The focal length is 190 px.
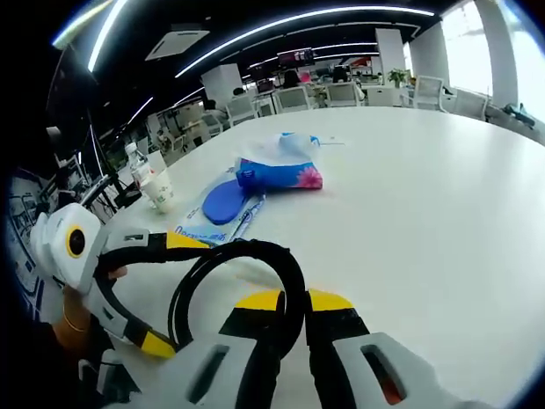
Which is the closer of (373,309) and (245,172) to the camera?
(373,309)

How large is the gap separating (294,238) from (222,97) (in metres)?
5.413

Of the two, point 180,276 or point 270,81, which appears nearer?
point 180,276

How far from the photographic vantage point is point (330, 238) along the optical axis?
196mm

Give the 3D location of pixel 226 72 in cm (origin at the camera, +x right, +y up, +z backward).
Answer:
(-137.3, 363.7, -409.5)

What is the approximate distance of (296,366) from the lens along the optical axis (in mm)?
101

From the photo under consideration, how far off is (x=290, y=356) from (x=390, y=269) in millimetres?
119

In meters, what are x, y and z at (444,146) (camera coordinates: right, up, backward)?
(0.407, 0.145, -0.286)

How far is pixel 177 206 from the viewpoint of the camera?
0.385 meters

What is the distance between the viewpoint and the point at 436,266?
11.9cm

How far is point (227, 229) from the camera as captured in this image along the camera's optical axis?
9.71 inches

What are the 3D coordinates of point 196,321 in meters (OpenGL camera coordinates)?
(-0.082, -0.120, -0.154)

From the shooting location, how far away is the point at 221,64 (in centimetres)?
393.5

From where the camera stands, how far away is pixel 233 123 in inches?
120.83

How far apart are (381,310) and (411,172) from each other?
0.792ft

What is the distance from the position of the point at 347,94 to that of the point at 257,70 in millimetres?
1856

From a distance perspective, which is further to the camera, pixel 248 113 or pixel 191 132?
pixel 191 132

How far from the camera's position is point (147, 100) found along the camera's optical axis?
3.846m

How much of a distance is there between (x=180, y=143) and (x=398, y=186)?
4.774 metres

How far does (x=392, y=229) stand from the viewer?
177 mm

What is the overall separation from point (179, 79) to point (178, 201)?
566.7 centimetres

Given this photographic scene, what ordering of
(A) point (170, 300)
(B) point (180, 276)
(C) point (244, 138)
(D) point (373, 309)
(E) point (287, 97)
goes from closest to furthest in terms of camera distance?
1. (D) point (373, 309)
2. (A) point (170, 300)
3. (B) point (180, 276)
4. (C) point (244, 138)
5. (E) point (287, 97)

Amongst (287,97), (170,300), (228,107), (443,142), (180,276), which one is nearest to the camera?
(170,300)
